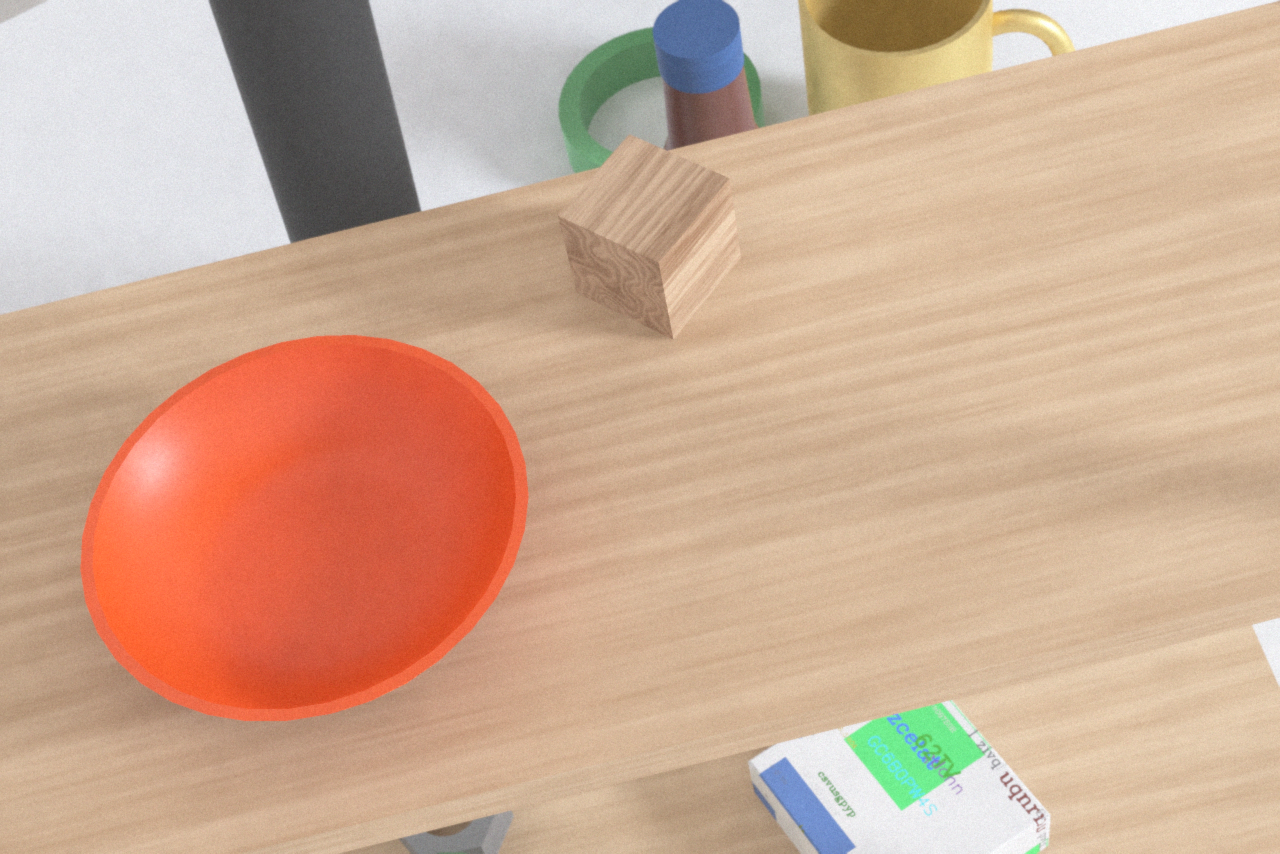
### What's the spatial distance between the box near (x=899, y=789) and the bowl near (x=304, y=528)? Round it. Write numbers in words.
thirty-one centimetres

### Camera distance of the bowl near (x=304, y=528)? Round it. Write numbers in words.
fifty-three centimetres

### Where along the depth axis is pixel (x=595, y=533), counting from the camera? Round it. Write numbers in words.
fifty-two centimetres

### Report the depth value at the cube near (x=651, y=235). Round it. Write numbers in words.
fifty-four centimetres

